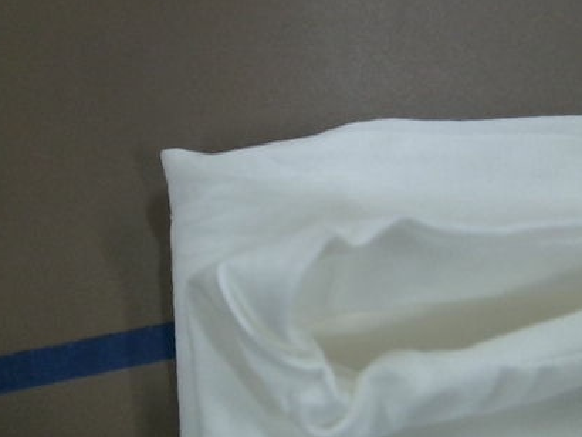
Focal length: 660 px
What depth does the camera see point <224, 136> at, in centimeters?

~19.7 centimeters

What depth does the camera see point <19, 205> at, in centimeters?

~18.3 centimeters

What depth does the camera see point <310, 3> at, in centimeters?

~21.7 centimeters

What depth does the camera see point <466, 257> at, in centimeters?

~17.8 centimeters

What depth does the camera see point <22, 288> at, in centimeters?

~17.6 centimeters

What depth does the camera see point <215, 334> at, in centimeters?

~16.7 centimeters

